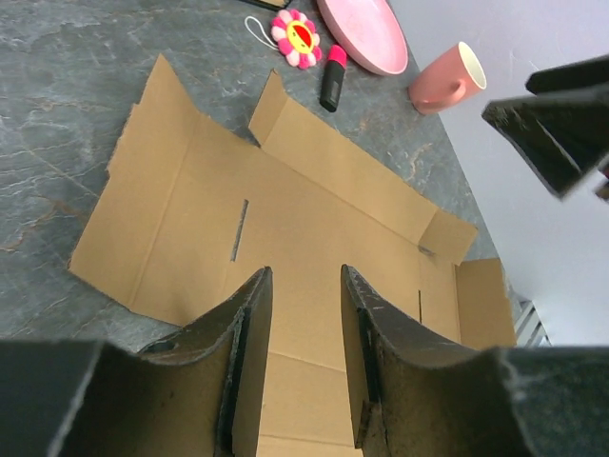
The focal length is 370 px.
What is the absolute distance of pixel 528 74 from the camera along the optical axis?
2.034 ft

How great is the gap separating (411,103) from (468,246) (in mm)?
271

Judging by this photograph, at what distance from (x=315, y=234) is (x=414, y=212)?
163 millimetres

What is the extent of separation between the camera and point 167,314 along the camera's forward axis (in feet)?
0.827

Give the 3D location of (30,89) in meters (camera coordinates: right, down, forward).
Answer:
(-0.181, -0.091, 0.239)

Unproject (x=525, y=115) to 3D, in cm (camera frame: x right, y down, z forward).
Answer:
(13.8, -7.3, 23.6)

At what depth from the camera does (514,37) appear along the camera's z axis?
624 millimetres

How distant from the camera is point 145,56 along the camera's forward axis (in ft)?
1.001

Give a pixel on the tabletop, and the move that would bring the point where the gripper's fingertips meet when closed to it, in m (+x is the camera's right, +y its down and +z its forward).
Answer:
(57, 95), offset (-0.169, -0.109, 0.100)

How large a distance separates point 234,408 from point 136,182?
0.710ft

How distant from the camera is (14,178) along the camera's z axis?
21.8cm

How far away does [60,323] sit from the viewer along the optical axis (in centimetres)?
21.1

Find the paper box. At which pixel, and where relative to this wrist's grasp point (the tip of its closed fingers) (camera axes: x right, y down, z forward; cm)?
[285, 219], offset (-2.1, -2.8, 20.3)

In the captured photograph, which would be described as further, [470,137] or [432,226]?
[470,137]

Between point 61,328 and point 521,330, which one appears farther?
point 521,330

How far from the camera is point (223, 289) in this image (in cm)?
28.6

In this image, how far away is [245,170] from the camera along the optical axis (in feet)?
1.109

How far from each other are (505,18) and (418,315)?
53.4 centimetres

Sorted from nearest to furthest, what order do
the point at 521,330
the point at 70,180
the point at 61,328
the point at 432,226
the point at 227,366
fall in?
the point at 227,366 → the point at 61,328 → the point at 70,180 → the point at 432,226 → the point at 521,330
